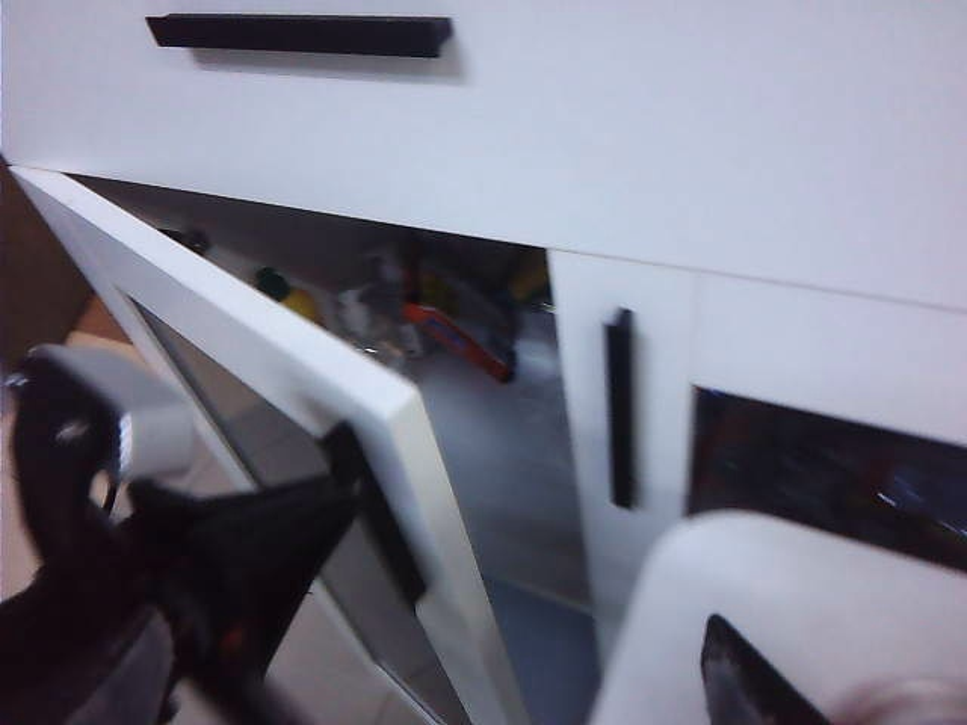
Is the handle at (296, 33) left or right of the robot hand?
A: right
B: left
B
Would the handle at (296, 33) remain out ahead of the end effector after it moves 0.46 m forward?
A: No
B: Yes
A
